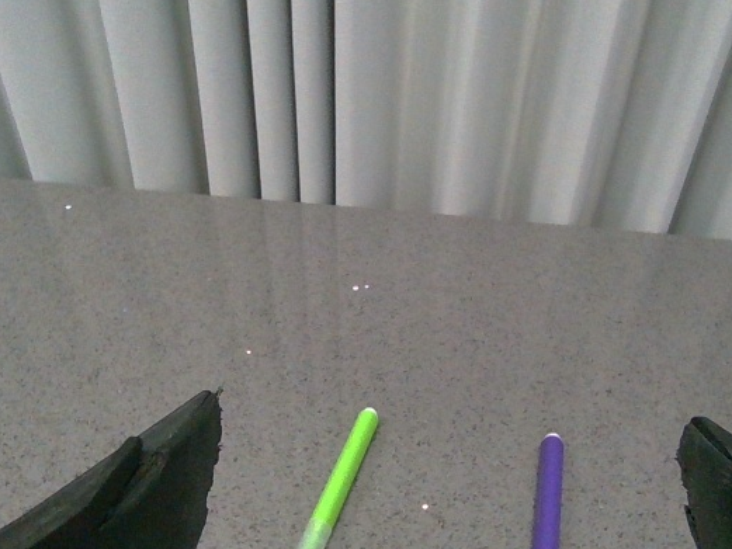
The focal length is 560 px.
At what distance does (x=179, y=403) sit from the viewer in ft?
1.389

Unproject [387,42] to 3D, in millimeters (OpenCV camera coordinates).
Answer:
(24, -257, 632)

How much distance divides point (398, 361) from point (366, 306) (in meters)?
0.088

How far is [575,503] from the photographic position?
0.344m

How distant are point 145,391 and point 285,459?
0.135m

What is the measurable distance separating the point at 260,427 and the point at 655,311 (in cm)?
39.1

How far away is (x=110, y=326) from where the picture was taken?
51.0cm

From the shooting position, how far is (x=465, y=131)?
2.180 ft

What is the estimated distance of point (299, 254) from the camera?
2.066 ft

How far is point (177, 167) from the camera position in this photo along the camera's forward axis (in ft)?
2.492

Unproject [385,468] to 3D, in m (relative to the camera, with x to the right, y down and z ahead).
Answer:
(0.013, 0.130, 0.370)

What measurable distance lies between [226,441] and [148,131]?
1.564 feet

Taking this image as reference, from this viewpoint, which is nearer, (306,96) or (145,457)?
(145,457)

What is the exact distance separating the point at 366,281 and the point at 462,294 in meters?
0.100

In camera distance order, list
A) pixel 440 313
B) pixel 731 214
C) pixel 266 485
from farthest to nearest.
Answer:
pixel 731 214 > pixel 440 313 > pixel 266 485

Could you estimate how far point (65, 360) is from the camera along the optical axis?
469 mm

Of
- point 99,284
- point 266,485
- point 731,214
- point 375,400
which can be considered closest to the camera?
point 266,485

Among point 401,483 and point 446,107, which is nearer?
point 401,483

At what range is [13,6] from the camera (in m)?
0.676

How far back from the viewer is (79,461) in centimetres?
37.6

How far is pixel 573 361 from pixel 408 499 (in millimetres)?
205

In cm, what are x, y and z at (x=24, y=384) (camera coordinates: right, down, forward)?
(-26.4, 8.5, 44.4)

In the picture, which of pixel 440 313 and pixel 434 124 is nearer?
pixel 440 313
